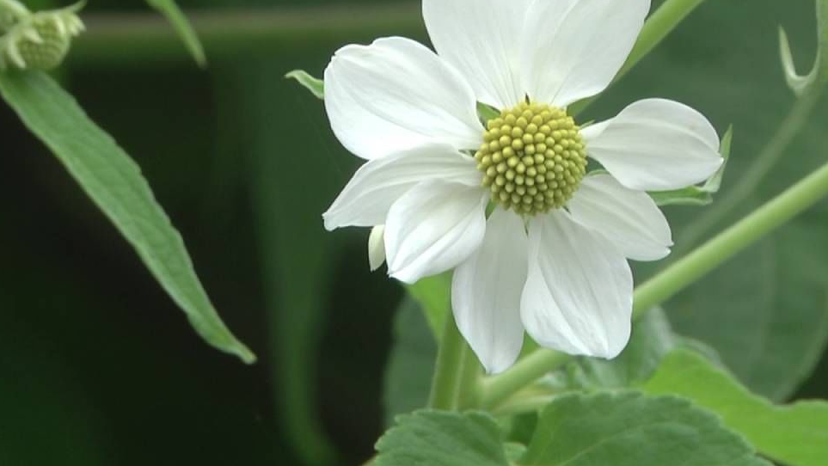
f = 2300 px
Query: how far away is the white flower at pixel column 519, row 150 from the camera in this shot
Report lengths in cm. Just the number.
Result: 25.3
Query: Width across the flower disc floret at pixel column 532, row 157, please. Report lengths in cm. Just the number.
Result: 1.2
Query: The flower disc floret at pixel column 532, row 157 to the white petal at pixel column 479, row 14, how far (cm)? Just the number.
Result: 1.7
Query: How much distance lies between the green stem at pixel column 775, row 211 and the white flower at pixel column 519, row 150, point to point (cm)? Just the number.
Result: 4.3
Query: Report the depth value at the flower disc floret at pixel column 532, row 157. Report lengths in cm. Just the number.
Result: 24.9
